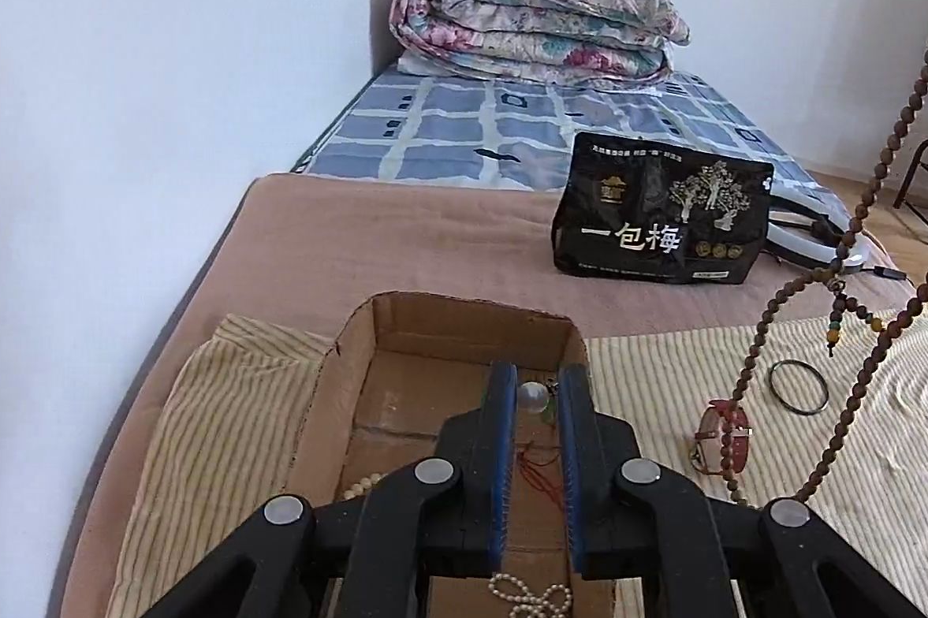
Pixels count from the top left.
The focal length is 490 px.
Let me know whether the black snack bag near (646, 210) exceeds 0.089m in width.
yes

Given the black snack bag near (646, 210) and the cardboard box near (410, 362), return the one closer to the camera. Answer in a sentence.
Out of the black snack bag near (646, 210) and the cardboard box near (410, 362), closest to the camera is the cardboard box.

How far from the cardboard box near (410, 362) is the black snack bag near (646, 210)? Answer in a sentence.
The straight-line distance between the black snack bag near (646, 210) and the cardboard box near (410, 362) is 28cm.

